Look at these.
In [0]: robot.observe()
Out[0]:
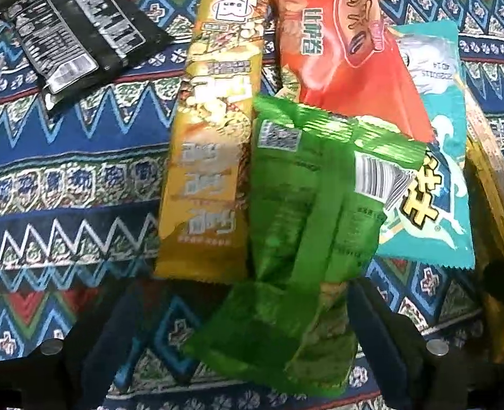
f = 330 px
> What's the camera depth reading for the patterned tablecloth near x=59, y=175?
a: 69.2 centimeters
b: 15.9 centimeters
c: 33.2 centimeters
b: 15.9 centimeters
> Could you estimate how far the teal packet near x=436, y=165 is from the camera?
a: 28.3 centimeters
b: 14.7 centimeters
b: 14.7 centimeters
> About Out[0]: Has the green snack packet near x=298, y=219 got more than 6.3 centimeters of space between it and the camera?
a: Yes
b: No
a: Yes
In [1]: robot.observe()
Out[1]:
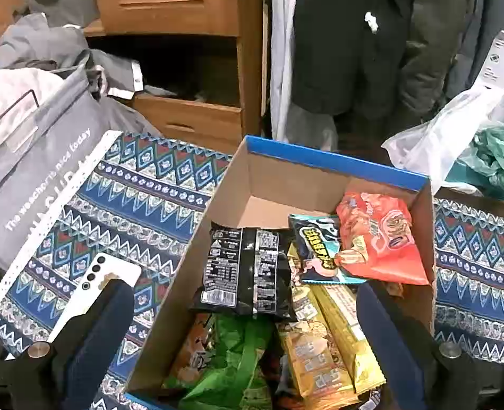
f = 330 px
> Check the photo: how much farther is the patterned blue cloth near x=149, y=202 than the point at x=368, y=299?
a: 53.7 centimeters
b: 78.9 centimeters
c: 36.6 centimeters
c: 36.6 centimeters
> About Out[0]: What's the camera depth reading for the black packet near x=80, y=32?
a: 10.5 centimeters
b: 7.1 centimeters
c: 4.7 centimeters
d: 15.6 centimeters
d: 15.6 centimeters
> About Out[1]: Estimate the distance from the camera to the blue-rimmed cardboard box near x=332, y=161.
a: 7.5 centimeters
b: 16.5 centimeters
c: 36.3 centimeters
c: 36.3 centimeters
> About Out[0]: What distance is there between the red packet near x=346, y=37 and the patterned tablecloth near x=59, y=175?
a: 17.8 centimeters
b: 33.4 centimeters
a: 17.8 centimeters
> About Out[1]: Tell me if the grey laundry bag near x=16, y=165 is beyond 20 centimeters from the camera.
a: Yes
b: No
a: Yes
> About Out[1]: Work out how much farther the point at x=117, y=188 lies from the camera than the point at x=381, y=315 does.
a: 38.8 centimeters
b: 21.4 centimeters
a: 38.8 centimeters
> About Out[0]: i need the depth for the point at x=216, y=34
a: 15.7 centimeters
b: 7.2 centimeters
a: 15.7 centimeters
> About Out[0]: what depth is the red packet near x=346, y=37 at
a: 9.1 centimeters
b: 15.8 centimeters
b: 15.8 centimeters
